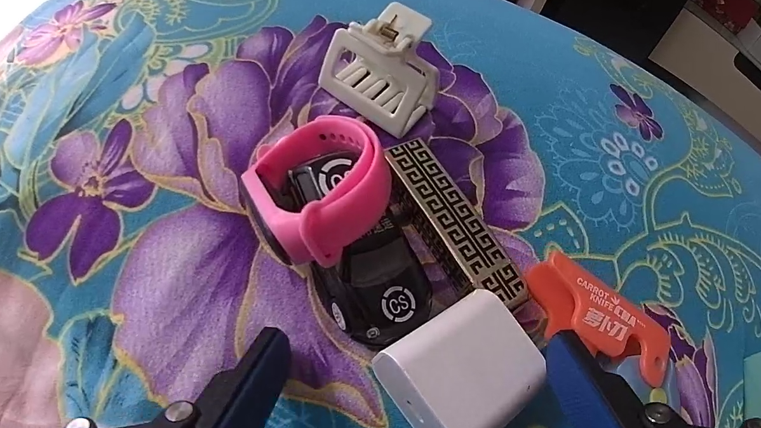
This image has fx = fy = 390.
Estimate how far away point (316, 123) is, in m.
0.146
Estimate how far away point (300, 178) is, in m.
0.131
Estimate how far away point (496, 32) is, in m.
0.236
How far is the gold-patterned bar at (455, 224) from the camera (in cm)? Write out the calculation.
Real size ~ 2.3 cm
Endpoints: (427, 246), (475, 211)
Size in pixels = sqrt((475 - 427)**2 + (246 - 211)**2) = 59 px
Distance = focal length * real size / size in pixels = 390 * 2.3 / 59 = 15.2 cm
